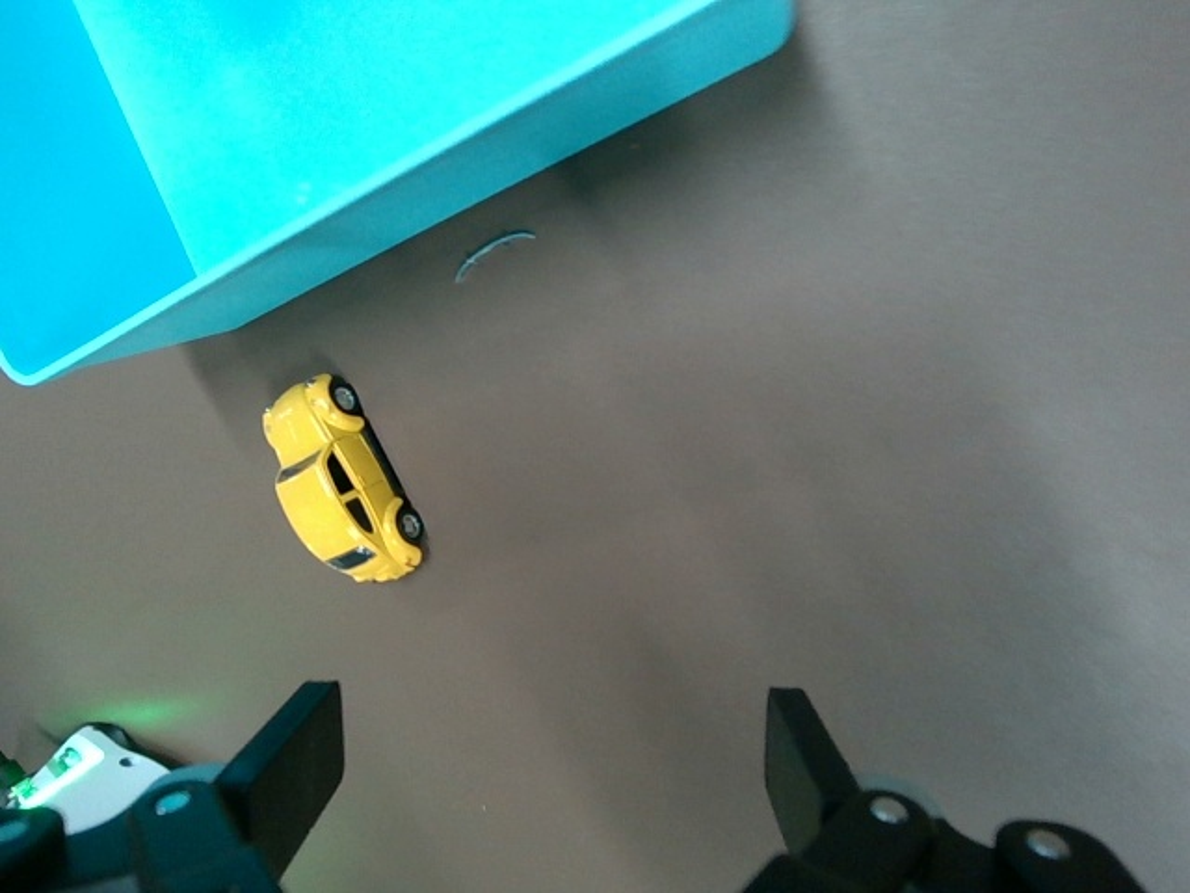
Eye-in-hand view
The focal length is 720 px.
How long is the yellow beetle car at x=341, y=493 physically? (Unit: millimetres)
102 millimetres
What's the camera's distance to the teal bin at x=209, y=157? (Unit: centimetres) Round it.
34 centimetres
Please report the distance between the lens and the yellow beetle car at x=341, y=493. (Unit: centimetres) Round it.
34 centimetres
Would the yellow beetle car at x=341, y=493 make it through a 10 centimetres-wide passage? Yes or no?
Yes
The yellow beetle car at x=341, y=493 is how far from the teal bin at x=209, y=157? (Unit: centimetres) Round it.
17 centimetres
